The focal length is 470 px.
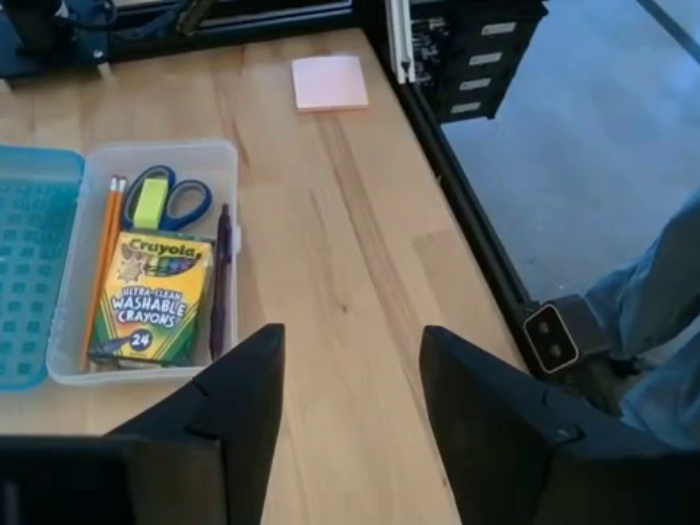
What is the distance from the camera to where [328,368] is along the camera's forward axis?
36.1 centimetres

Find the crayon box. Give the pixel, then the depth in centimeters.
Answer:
(152, 304), 33.4 centimeters

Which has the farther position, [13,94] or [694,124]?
[694,124]

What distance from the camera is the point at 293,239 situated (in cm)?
41.5

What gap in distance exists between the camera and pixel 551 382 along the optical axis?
0.363 meters

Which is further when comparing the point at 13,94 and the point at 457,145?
the point at 457,145

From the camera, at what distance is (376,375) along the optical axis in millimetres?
363

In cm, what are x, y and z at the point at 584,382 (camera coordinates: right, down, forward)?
(16.2, 8.4, 34.0)

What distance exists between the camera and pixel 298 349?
0.366 meters

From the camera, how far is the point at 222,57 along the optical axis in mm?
528

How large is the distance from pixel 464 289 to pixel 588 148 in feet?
4.839

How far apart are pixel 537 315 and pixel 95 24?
51.5 centimetres

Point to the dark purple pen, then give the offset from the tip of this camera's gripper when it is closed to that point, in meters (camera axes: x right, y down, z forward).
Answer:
(222, 277), offset (-0.104, -0.008, 0.264)

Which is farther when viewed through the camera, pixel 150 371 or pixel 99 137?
pixel 99 137

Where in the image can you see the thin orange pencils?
(102, 263)

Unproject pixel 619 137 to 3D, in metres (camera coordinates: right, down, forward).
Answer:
(0.913, -0.425, 1.682)

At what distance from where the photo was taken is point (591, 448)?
0.192 feet

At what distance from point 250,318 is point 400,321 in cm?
12.1

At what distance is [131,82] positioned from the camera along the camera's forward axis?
0.497 m

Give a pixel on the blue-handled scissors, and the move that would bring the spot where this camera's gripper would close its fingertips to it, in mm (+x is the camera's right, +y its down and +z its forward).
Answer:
[174, 199], offset (-160, -77, 304)
